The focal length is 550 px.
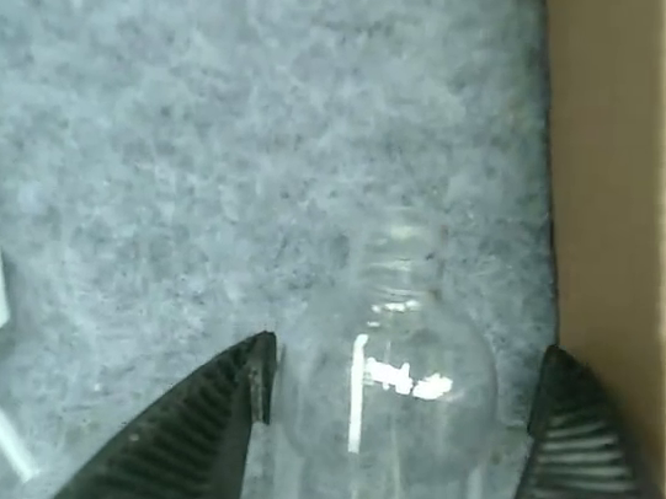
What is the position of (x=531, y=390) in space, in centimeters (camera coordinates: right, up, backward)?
(4.7, -3.3, -13.3)

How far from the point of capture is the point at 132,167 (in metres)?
0.12

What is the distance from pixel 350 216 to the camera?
4.74 inches

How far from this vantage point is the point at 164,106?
11.2cm

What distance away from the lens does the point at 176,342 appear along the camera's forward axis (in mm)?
125

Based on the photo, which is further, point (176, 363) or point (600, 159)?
point (176, 363)

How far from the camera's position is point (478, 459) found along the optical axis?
0.13 meters

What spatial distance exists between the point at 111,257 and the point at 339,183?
0.05 metres

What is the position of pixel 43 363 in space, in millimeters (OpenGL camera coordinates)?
(-65, -26, -125)

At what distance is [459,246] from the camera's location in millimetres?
123

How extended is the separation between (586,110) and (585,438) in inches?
2.21

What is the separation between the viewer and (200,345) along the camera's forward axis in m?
0.13

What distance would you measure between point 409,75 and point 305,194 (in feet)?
0.11

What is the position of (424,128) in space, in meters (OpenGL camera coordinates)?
(0.019, 0.025, -0.116)

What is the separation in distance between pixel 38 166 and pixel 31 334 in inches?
1.49

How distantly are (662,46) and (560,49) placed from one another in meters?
0.03

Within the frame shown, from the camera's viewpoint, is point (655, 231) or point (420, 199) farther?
point (420, 199)

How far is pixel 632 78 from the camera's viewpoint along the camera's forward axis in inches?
3.29

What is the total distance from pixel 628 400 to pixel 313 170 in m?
0.07

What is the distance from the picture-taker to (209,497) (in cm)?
8.2
